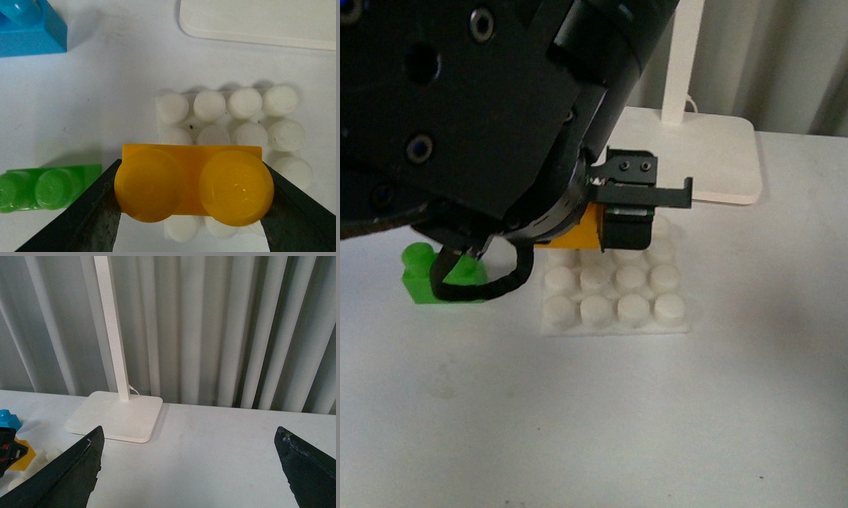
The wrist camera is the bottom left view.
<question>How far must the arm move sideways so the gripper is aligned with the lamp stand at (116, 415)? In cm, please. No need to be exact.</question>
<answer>left 14</answer>
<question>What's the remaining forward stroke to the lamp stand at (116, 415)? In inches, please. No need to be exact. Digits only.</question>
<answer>13</answer>
